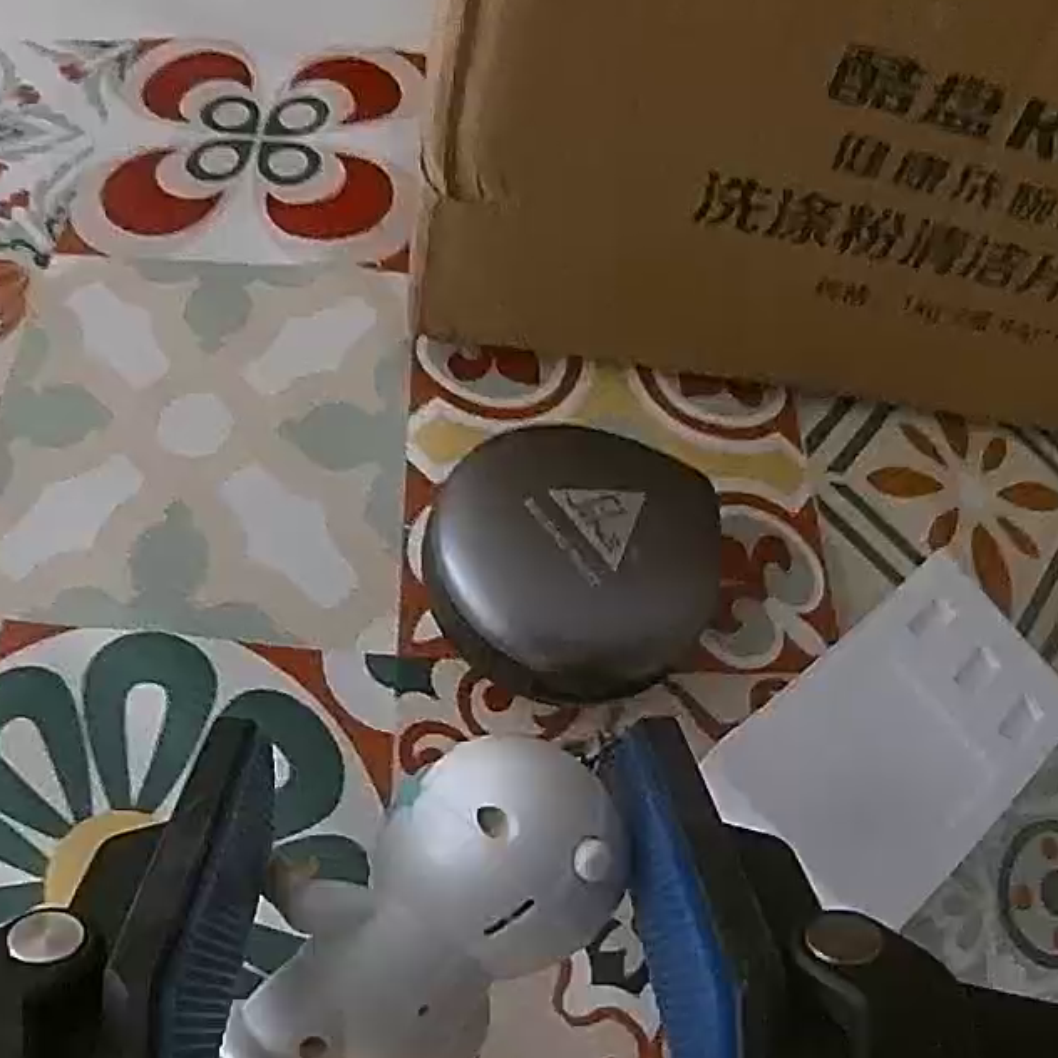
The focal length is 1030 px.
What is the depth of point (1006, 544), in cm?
22.3
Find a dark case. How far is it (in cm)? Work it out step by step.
Pixel: (568, 566)
Edge pixels: (419, 564), (722, 564)
Size in the image = 722 - 419 = 303 px
Physical size ≈ 5.6 cm
Distance from the camera = focal length × physical size / size in the image = 1030 × 5.6 / 303 = 19.0 cm
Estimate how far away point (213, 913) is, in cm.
8.4
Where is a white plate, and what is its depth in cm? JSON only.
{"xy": [888, 762], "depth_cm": 17.1}
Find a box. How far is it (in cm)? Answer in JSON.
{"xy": [874, 49], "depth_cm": 15.4}
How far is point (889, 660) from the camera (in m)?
0.183
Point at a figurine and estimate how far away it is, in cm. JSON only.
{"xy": [437, 926], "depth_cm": 10.0}
